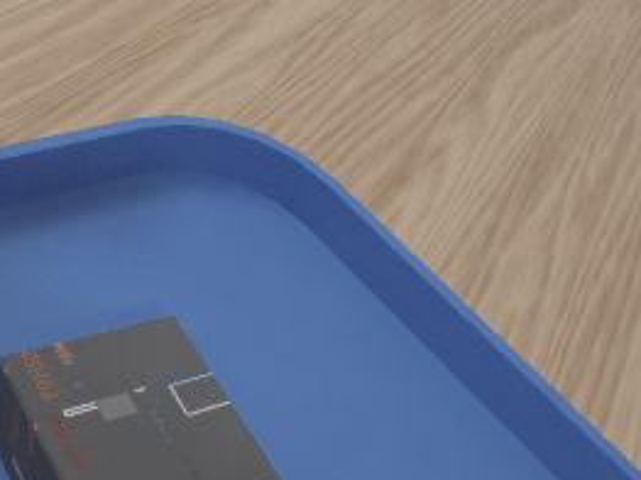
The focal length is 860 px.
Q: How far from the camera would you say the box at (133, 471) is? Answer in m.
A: ~0.186m
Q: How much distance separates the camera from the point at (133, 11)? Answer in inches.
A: ~16.2in
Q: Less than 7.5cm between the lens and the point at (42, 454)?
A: no
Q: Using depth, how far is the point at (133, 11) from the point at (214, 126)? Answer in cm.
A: ~12.0cm
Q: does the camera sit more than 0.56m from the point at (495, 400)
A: no
